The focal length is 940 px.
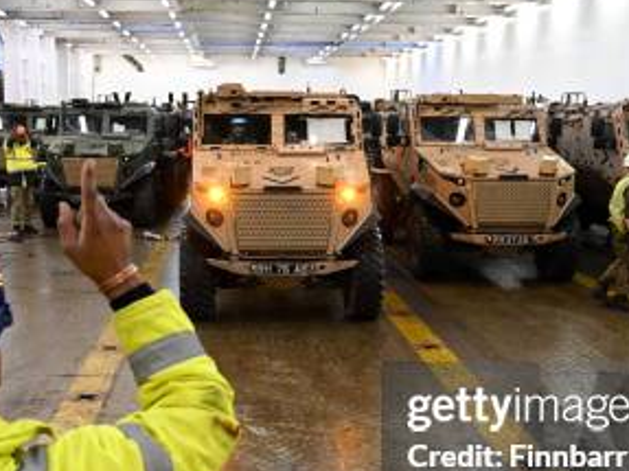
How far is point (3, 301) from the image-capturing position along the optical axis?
140cm

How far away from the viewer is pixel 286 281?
316 inches

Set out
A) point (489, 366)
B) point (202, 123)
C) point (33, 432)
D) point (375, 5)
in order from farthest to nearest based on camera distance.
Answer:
point (375, 5) → point (202, 123) → point (489, 366) → point (33, 432)

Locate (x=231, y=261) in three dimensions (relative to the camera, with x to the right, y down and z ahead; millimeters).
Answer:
(-710, 225, 7943)

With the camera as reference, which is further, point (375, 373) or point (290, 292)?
point (290, 292)

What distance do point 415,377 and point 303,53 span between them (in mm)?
34104

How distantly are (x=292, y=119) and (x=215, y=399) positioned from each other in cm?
819

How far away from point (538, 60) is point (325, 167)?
15.6 m

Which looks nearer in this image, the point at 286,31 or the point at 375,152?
the point at 375,152

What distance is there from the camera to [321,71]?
4329cm

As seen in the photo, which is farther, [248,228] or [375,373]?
[248,228]

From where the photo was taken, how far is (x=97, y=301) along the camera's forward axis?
9.03 metres

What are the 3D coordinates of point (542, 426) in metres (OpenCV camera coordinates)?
(1.35, 1.14, 5.62)

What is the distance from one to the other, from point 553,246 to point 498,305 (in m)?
1.46

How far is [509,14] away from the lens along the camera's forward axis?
24579 mm

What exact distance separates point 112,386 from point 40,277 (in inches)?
178

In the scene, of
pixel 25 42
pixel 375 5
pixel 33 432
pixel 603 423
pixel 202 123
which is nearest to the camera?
pixel 33 432

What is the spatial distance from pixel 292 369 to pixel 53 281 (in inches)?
168

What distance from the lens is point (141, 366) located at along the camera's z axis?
1514 millimetres

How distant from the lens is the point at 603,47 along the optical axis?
18.6 metres

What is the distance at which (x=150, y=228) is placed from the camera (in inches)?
585

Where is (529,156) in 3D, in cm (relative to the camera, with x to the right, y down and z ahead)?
(238, -87, 1066)

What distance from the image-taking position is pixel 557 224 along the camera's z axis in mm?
10118
